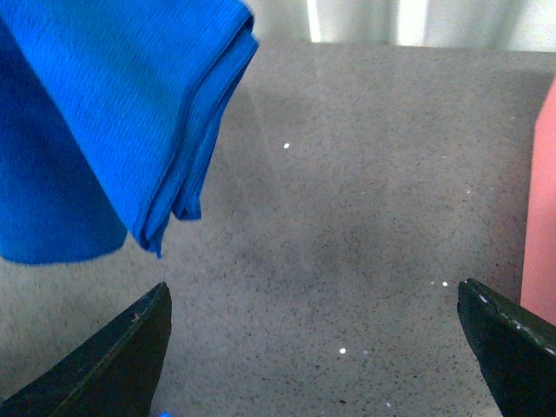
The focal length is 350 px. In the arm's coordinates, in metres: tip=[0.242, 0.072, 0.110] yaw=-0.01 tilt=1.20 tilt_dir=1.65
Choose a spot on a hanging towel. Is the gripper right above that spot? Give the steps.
Hanging towel: pixel (114, 114)
Going straight down, the gripper lands at: (351, 410)
Gap right in the picture ~ -0.081 m
Gap up in the picture ~ 0.087 m
Picture right, in the arm's axes = (cos(yaw), sin(yaw)) = (cos(-0.01), sin(-0.01)) = (1.000, -0.010)
Picture up, in the arm's axes = (-sin(yaw), cos(yaw)) = (0.010, 1.000)
Move = gap right * picture right + gap up * picture up = -0.081 * (1.000, -0.010) + 0.087 * (0.010, 1.000) = (-0.080, 0.088) m
Goal = tip + move = (0.242, 0.072) + (-0.080, 0.088) = (0.162, 0.160) m
Length of the move = sqrt((-0.080)**2 + 0.088**2) = 0.119 m
Lined up (within 0.02 m)? 0.119 >= 0.02, so no
